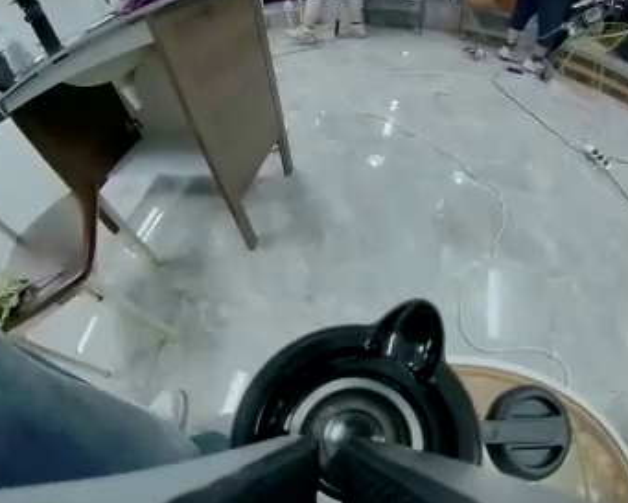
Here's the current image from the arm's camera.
> depth from camera for the black lid at <525, 432>
Give it in mm. Number only.
177
> depth from camera for pixel <581, 284>
Give it in mm. Number only.
775
> depth from camera for pixel <332, 52>
Give it in mm. Number only.
2257
> depth from camera for pixel <371, 321>
Give it in mm. Number only.
798
> depth from camera for pixel <161, 234>
Give it in mm. Number only.
1152
